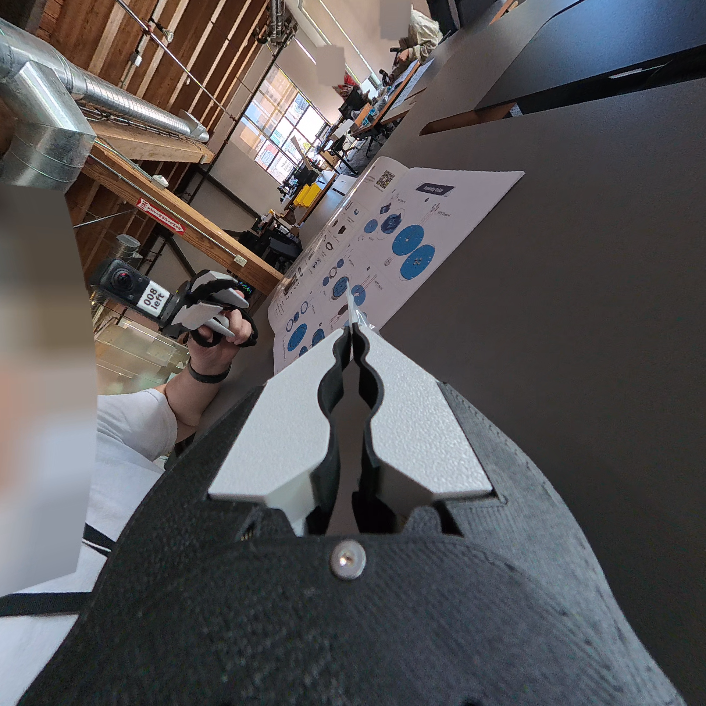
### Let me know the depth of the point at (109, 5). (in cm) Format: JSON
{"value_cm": 279.6}

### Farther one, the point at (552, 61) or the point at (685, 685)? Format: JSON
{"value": "point at (552, 61)"}

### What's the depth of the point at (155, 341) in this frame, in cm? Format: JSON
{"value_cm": 372.1}

